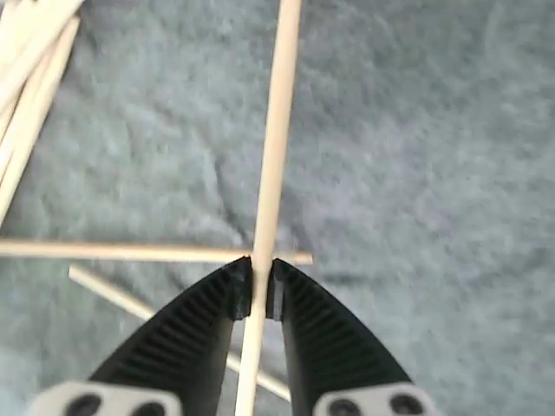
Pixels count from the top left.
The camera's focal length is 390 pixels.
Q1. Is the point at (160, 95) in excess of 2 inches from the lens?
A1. yes

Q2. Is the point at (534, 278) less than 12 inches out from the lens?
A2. yes

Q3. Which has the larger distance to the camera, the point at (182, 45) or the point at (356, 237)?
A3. the point at (356, 237)

